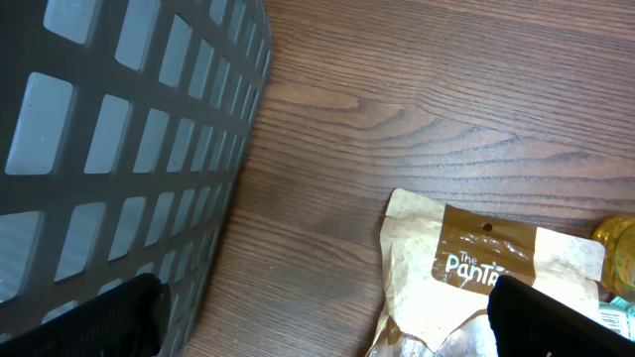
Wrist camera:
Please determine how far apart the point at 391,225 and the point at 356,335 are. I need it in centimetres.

10.5 centimeters

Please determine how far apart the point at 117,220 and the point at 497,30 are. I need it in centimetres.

29.7 centimeters

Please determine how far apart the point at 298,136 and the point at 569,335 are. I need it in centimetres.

24.1 centimeters

